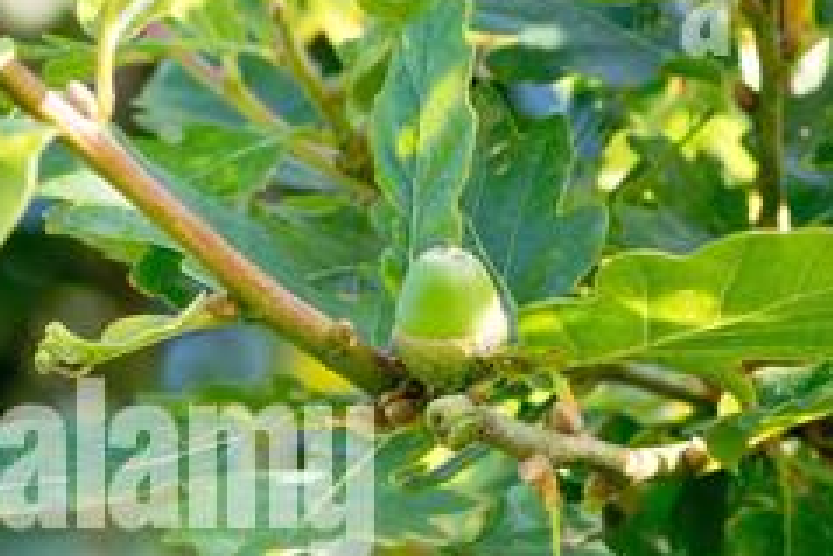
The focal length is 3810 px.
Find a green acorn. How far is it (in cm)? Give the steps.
Position in the image: (449, 316)
Edge pixels: (432, 382), (463, 250)
Span in the image = sqrt((463 - 432)^2 + (382 - 250)^2) = 136 px
True span ≈ 1.7 cm
Depth = focal length * true span / span in the image = 3810 * 1.7 / 136 = 47.6 cm
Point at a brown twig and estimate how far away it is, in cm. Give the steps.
Position in the image: (561, 445)
Edge pixels: (428, 417), (708, 470)
Span in the image = sqrt((708 - 428)^2 + (470 - 417)^2) = 285 px
True span ≈ 3.7 cm
Depth = focal length * true span / span in the image = 3810 * 3.7 / 285 = 49.5 cm
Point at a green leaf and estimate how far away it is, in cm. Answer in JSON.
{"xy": [99, 491], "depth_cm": 48.9}
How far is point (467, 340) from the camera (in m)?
0.480
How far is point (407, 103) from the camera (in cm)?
50.2
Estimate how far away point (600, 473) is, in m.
0.518
